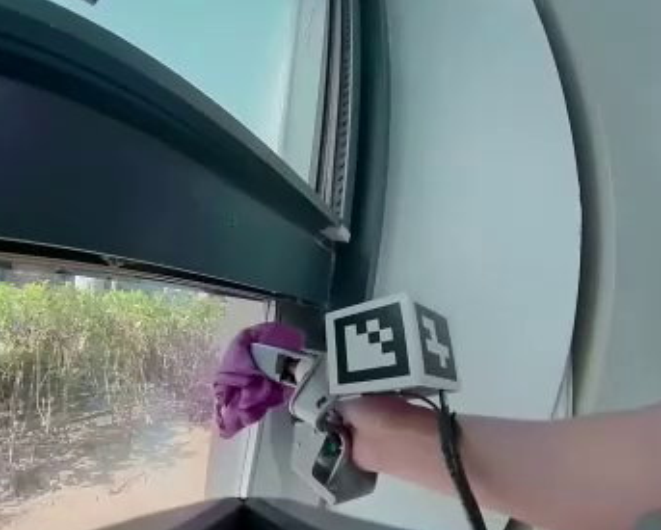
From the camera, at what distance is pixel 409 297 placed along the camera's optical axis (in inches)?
7.77

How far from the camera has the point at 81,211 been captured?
10.7cm

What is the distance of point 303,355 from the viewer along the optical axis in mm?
234

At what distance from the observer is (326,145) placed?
0.362 meters

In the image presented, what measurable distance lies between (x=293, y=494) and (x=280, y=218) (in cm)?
37.8

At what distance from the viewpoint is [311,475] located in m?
0.186

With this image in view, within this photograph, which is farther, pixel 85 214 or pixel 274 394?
pixel 274 394

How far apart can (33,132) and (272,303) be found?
0.335 m

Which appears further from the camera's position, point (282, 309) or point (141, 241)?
point (282, 309)

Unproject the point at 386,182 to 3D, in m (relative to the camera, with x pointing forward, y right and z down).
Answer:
(0.426, 0.078, -0.114)

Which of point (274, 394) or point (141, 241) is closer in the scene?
point (141, 241)

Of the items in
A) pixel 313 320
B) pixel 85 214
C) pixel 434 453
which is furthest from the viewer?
pixel 313 320

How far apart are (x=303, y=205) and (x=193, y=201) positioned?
0.119m

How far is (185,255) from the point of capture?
169 mm

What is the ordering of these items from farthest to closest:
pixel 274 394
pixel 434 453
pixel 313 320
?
pixel 313 320, pixel 274 394, pixel 434 453

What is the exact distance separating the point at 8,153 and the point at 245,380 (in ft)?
0.842

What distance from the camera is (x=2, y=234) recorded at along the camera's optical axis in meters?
0.073

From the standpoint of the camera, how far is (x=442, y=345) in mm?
201

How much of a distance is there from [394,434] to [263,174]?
0.211 metres

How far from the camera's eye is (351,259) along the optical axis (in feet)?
1.259

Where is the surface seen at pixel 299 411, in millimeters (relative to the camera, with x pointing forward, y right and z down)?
(195, -18, 106)

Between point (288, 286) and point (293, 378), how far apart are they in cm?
9.3

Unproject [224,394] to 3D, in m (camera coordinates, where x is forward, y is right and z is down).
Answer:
(0.264, -0.105, 0.131)
